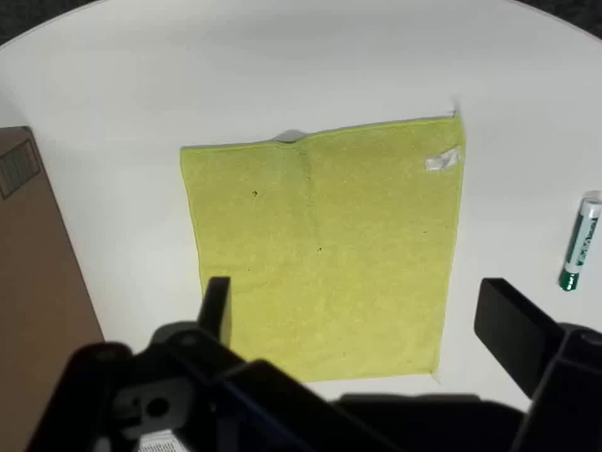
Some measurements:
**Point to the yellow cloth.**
x=330, y=251

